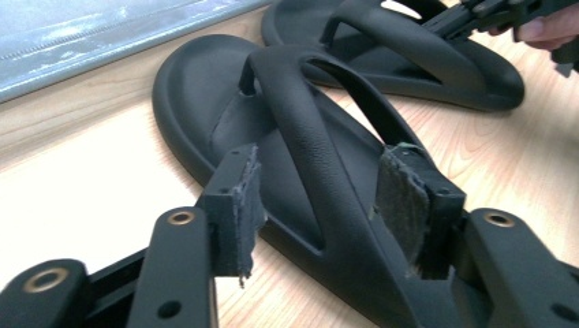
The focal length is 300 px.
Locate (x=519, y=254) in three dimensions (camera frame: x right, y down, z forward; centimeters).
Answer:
(4.6, 1.8, 5.9)

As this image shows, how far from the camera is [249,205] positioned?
8.7cm

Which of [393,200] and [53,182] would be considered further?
[53,182]

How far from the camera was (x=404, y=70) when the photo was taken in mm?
276

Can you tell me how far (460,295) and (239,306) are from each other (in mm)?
120

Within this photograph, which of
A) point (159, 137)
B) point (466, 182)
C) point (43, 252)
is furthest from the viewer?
point (466, 182)

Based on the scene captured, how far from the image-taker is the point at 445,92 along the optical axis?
282mm

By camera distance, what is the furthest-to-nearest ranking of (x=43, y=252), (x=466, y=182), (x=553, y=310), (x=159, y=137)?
(x=466, y=182), (x=159, y=137), (x=43, y=252), (x=553, y=310)

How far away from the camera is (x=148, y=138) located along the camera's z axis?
0.189 metres

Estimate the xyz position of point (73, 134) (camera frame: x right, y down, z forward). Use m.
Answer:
(-0.130, -0.018, 0.177)

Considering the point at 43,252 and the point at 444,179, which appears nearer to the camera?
the point at 444,179

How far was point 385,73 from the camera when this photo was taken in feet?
0.886

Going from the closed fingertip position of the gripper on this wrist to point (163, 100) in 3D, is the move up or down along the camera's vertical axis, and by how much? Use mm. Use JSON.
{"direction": "up", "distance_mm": 42}

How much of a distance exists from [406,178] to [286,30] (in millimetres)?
221

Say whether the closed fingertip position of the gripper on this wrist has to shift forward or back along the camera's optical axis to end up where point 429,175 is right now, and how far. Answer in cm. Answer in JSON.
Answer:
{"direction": "back", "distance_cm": 2.8}

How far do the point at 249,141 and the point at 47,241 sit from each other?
0.387 ft

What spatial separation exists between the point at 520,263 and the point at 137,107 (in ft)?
0.694

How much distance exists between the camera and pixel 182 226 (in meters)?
0.070

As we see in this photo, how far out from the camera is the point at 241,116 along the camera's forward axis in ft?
0.657

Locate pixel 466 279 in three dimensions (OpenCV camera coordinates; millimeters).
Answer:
(42, 28, 70)

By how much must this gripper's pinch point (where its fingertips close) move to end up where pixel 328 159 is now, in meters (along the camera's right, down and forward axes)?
(0.010, -0.004, 0.041)

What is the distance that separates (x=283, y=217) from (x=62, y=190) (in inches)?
4.80

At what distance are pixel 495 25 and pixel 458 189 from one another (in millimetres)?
223

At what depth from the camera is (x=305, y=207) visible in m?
0.166

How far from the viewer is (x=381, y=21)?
0.244m

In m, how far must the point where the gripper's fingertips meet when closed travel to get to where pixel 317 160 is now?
0.042

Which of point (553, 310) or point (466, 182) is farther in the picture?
point (466, 182)
